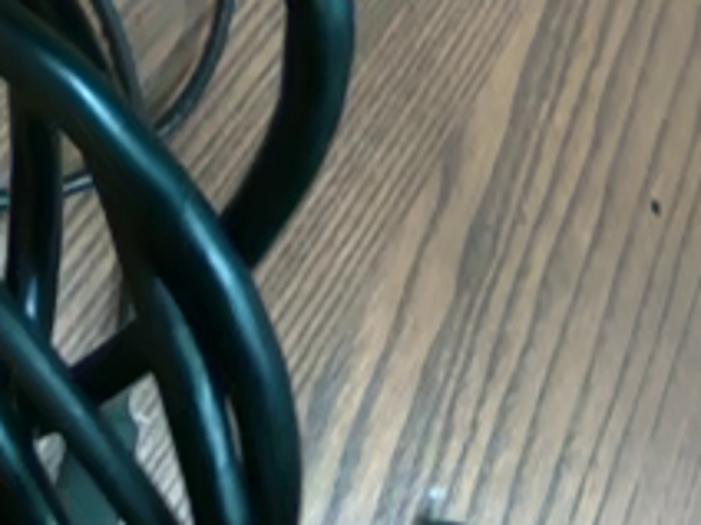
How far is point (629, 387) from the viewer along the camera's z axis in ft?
0.978

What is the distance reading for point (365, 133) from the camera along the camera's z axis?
28.1 cm

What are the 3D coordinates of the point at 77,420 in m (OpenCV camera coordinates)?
(-0.023, 0.013, 0.088)

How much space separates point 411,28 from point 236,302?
228 millimetres

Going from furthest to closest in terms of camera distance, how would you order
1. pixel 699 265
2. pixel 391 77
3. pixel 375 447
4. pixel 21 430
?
pixel 699 265
pixel 391 77
pixel 375 447
pixel 21 430

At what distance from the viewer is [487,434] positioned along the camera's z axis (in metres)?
0.276

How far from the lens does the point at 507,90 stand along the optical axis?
0.996 feet

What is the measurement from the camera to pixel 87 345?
23.7cm

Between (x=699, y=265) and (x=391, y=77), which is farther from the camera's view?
(x=699, y=265)

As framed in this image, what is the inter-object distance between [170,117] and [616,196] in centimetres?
12.9

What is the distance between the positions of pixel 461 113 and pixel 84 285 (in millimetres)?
115

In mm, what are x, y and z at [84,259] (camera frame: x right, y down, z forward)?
(-61, -1, 241)

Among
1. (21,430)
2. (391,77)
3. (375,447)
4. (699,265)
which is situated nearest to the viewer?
(21,430)

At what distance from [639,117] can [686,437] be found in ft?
0.295

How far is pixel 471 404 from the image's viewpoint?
0.276m

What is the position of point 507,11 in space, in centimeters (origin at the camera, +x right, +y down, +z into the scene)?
(4.3, -7.1, 31.0)

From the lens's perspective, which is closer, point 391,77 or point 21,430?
point 21,430

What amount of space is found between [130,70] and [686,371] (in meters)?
0.168

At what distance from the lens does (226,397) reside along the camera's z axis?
0.083 m

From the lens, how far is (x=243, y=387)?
0.082 metres

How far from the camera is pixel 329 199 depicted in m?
0.271
